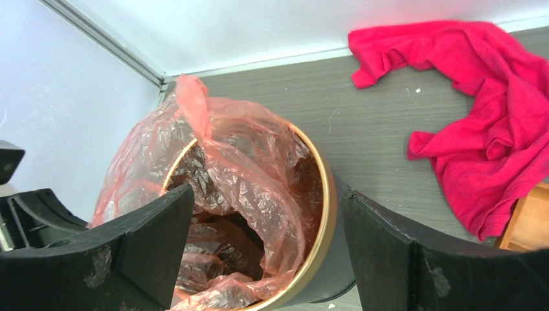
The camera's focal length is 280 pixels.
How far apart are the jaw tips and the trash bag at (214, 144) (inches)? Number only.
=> 4.1
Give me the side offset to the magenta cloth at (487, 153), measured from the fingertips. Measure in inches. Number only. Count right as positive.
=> +13.0
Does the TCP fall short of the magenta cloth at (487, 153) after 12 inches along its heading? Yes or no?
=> no
